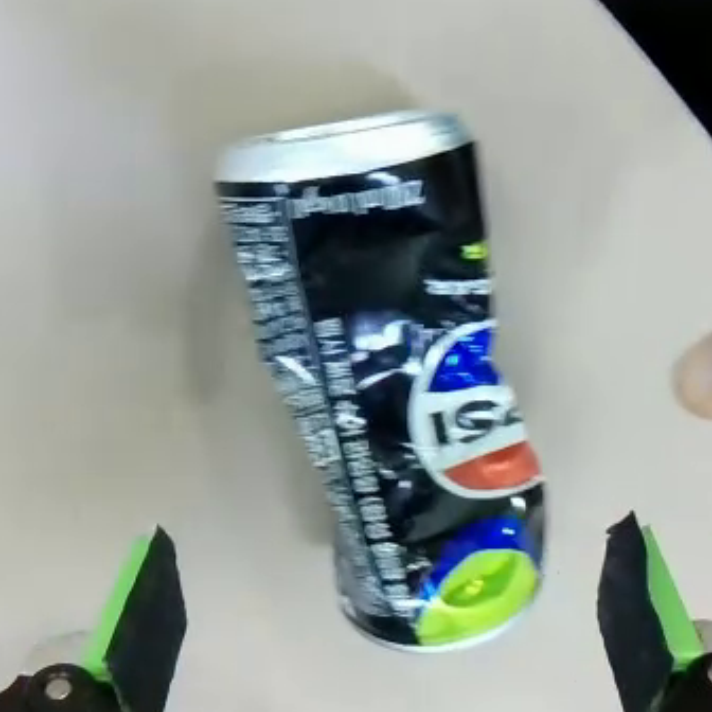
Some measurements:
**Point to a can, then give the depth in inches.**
(393,403), 5.6 in

